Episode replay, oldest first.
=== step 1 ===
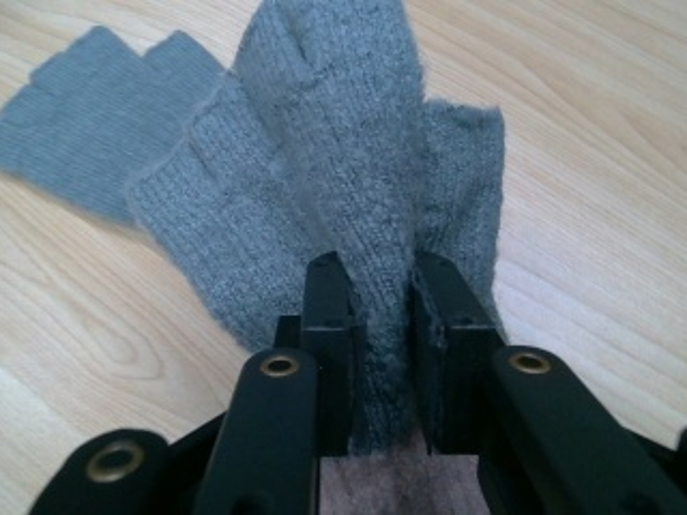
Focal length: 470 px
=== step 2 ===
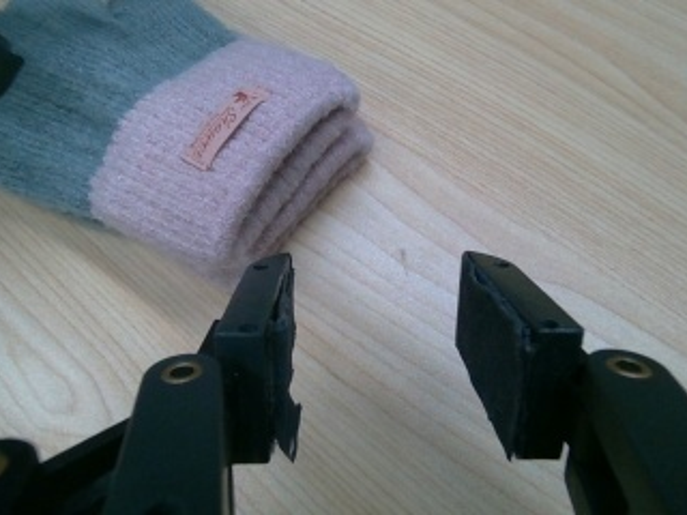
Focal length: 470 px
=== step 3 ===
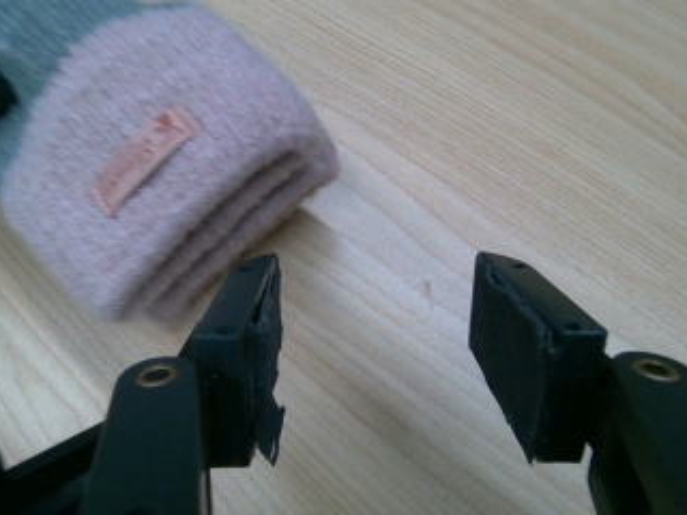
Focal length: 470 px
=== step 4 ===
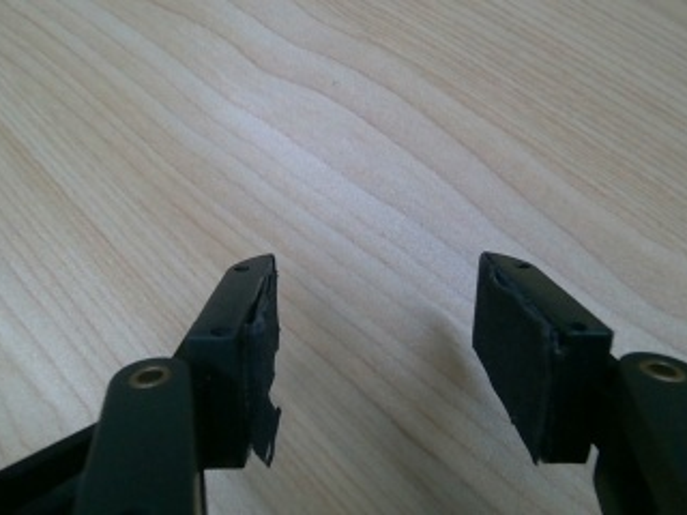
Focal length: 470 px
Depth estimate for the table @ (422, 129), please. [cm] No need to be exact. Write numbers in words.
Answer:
fourteen centimetres
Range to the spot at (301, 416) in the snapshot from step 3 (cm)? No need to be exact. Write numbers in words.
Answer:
fourteen centimetres
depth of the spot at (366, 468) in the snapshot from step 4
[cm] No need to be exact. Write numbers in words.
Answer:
eleven centimetres
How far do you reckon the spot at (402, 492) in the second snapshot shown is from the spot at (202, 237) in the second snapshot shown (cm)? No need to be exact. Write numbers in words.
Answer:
nine centimetres
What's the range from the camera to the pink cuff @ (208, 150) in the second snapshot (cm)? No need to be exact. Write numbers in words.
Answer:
thirteen centimetres
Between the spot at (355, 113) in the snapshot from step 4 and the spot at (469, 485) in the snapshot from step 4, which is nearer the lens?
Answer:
the spot at (469, 485) in the snapshot from step 4
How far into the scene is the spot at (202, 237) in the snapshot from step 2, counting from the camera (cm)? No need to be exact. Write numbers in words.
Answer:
thirteen centimetres
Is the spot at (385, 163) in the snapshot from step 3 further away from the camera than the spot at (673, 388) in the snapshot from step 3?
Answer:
yes
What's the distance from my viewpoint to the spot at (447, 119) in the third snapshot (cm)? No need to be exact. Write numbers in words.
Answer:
nineteen centimetres
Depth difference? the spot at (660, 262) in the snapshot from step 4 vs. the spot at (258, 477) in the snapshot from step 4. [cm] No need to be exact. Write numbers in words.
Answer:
two centimetres
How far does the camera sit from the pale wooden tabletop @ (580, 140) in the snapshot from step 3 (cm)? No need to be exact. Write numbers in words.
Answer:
eighteen centimetres
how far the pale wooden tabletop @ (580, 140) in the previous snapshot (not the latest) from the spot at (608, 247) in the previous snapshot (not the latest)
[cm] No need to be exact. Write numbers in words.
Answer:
five centimetres
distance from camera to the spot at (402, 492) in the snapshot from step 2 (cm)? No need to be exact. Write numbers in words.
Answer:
thirteen centimetres
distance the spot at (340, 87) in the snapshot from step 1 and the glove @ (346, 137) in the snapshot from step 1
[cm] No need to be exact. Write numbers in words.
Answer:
one centimetre
